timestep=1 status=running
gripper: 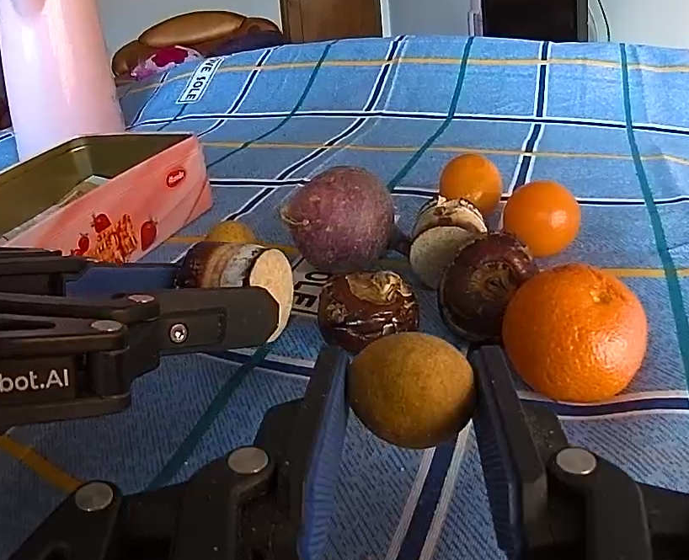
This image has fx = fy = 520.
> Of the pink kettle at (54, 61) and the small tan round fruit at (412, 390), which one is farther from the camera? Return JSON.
{"estimate": "pink kettle"}
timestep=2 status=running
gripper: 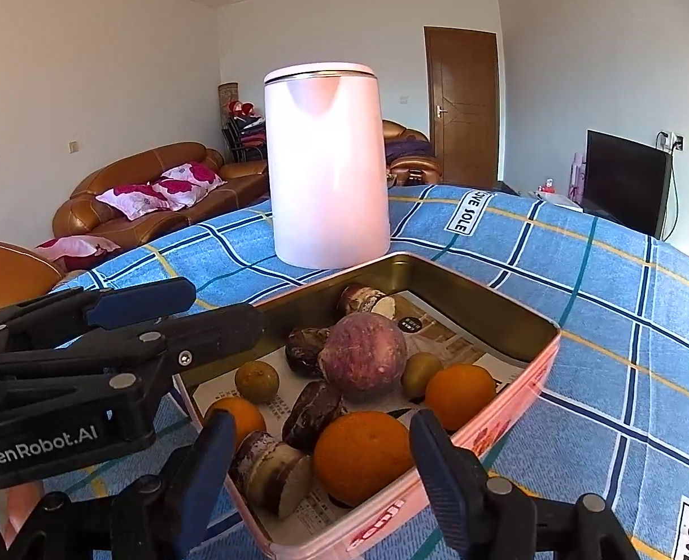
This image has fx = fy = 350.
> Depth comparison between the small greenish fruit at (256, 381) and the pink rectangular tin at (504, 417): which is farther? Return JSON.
{"estimate": "small greenish fruit"}
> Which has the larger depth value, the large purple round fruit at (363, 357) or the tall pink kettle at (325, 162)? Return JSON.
{"estimate": "tall pink kettle"}
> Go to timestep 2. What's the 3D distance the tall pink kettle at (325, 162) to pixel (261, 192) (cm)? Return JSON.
{"estimate_cm": 273.3}
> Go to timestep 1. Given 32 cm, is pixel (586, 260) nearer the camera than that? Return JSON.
{"estimate": true}
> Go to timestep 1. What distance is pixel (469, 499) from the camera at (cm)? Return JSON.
{"estimate_cm": 13.0}
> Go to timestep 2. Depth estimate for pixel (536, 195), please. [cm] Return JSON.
{"estimate_cm": 203.5}
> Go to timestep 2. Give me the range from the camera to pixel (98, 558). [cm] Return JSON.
{"estimate_cm": 9.6}
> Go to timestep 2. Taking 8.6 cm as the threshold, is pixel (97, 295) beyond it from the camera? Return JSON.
{"estimate": true}
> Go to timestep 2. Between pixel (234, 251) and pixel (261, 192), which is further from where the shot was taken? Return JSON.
{"estimate": "pixel (261, 192)"}
